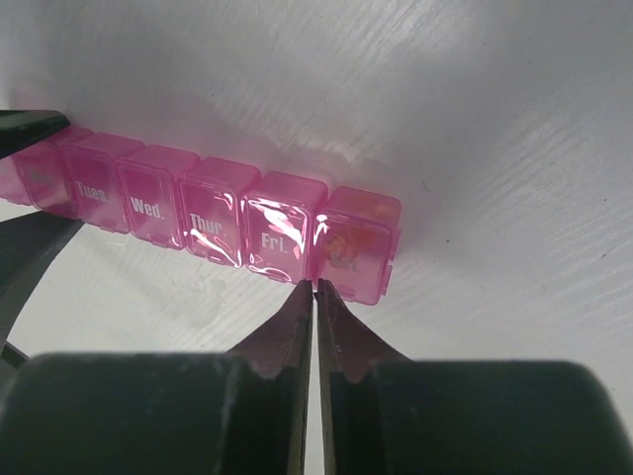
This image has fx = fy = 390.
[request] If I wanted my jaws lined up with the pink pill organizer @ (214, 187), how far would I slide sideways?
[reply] Roughly 3.7 cm to the left.
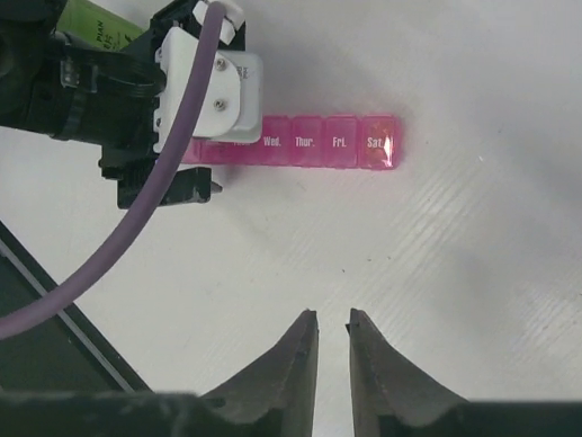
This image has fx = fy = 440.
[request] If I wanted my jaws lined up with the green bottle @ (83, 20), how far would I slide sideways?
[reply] Roughly 19.4 cm to the left.
